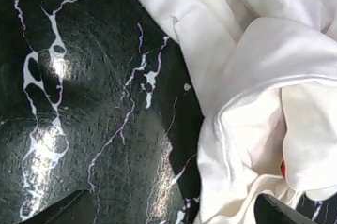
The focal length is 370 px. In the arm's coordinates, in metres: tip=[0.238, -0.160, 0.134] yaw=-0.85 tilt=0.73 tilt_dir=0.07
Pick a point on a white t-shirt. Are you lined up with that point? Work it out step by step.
White t-shirt: at (280, 67)
Spot straight below the gripper: (88, 134)
Gap right in the image ≈ 0.100 m
Gap up in the image ≈ 0.048 m
Image right, in the arm's axes = (cos(yaw), sin(yaw)) = (cos(-0.85), sin(-0.85)) = (0.660, -0.751)
Image up, in the arm's axes = (-sin(yaw), cos(yaw)) = (0.751, 0.660)
Move = gap right * image right + gap up * image up = 0.100 * (0.660, -0.751) + 0.048 * (0.751, 0.660) = (0.102, -0.043) m
New position = tip + move = (0.238, -0.160) + (0.102, -0.043) = (0.340, -0.203) m
Length of the move = sqrt(0.102^2 + (-0.043)^2) = 0.111 m
Lined up (within 0.02 m)? 0.111 >= 0.02, so no
